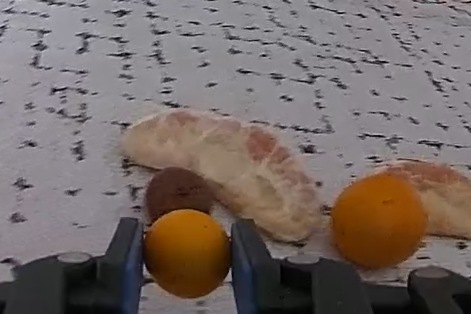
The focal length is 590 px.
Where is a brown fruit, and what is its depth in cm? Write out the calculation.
Pixel: (179, 192)
Opposite edges: (144, 197), (211, 187)
Size in the image = √((211 − 144)² + (197 − 187)²) = 68 px
Physical size ≈ 2.5 cm
Distance from the camera = focal length × physical size / size in the image = 590 × 2.5 / 68 = 21.7 cm
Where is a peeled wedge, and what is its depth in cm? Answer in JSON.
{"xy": [225, 171], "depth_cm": 24.2}
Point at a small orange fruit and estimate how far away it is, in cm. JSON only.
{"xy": [187, 252], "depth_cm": 13.3}
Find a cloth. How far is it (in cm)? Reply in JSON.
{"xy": [6, 71], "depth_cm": 27.6}
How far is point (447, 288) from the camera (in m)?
0.089
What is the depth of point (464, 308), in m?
0.086
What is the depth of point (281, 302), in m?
0.098
